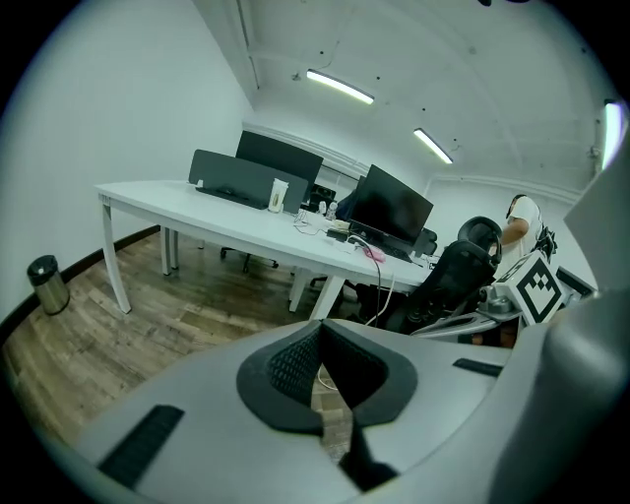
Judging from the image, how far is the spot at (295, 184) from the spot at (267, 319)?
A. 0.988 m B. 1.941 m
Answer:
A
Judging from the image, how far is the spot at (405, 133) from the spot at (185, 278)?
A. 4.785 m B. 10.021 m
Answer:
A
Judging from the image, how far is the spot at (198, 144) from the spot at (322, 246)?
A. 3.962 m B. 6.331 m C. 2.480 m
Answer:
C
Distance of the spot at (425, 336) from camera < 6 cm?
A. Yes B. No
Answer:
B
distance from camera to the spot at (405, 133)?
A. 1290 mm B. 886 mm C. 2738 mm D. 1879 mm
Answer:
C
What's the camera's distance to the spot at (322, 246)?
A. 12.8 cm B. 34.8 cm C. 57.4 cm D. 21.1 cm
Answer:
C
